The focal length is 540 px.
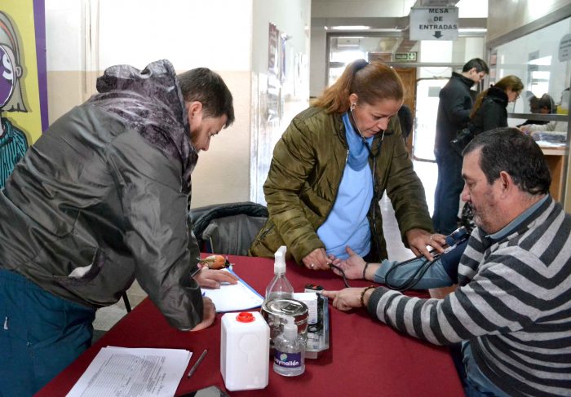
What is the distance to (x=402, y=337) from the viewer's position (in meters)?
1.35

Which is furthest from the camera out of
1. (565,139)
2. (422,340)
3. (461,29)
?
(461,29)

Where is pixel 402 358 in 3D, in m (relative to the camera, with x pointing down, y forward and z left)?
(0.37, 1.24, -0.27)

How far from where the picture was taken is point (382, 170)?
1.97 metres

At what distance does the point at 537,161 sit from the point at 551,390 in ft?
1.74

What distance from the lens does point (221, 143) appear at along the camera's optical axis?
2.91m

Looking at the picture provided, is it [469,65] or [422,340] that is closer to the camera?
[422,340]

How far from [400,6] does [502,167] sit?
28.3 feet

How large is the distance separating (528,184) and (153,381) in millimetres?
937

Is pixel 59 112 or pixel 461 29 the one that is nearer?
pixel 59 112

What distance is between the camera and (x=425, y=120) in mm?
12141

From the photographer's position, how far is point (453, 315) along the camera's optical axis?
1253mm

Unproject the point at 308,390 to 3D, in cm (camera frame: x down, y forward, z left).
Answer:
(38, 108, -5)

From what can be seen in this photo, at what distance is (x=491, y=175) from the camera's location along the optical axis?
1294mm

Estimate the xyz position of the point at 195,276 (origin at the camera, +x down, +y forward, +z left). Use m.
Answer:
(0.23, 1.61, 0.27)

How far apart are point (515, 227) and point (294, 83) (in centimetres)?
427

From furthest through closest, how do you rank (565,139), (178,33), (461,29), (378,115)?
(461,29) > (565,139) > (178,33) > (378,115)

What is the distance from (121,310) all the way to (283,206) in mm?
1735

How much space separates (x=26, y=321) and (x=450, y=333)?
990 millimetres

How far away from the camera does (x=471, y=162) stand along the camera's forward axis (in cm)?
134

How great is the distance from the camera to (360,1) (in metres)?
9.26

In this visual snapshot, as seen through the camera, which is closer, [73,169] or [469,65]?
[73,169]

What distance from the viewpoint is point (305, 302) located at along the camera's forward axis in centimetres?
135
